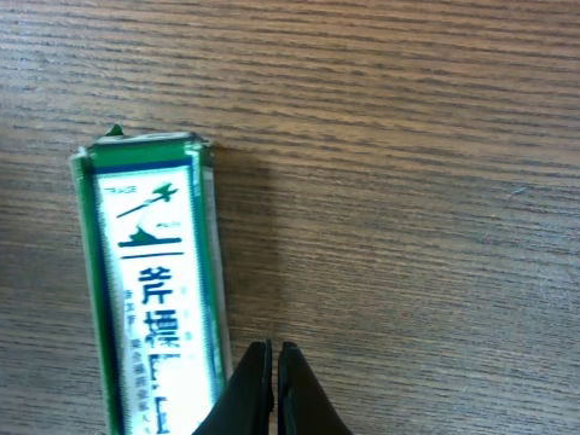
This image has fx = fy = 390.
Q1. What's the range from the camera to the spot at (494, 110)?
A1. 114 mm, roughly.

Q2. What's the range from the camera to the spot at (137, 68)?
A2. 112 mm, roughly.

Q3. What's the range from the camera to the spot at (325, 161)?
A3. 115 mm, roughly.

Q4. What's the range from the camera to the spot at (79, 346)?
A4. 120 mm, roughly.

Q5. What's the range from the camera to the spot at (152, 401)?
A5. 97 mm, roughly.

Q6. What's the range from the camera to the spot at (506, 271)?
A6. 118 mm, roughly.

